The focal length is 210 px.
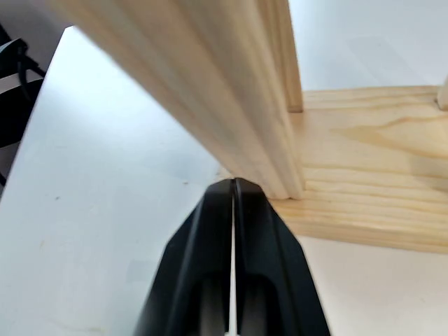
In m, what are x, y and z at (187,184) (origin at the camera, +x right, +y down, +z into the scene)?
(-0.039, 0.007, 0.201)

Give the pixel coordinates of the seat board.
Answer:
(364, 160)

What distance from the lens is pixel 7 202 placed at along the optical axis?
235 millimetres

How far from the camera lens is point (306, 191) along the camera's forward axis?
151 mm

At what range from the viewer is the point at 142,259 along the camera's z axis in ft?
0.553

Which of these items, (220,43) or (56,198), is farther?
(56,198)

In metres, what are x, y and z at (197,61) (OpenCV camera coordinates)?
(-0.008, -0.032, 0.059)

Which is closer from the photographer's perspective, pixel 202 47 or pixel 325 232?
pixel 202 47

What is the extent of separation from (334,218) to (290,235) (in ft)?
0.286

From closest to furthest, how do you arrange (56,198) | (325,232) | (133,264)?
1. (325,232)
2. (133,264)
3. (56,198)

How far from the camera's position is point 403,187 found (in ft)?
0.437

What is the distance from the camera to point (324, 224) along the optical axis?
14.0 centimetres

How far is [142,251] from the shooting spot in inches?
6.76

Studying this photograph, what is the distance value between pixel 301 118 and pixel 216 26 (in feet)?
0.513

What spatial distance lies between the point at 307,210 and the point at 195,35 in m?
0.125

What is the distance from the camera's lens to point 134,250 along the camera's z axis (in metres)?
0.174

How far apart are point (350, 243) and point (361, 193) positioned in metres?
0.033

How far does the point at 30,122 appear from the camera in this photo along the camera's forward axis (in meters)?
0.324
